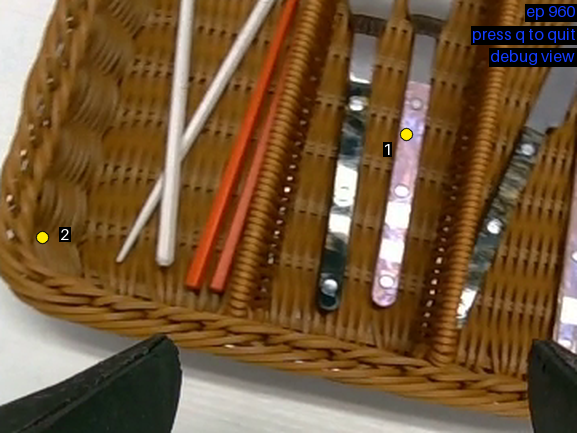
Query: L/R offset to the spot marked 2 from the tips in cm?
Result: left 13.3 cm
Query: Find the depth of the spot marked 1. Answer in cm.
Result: 31.8 cm
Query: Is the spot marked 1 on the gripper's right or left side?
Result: right
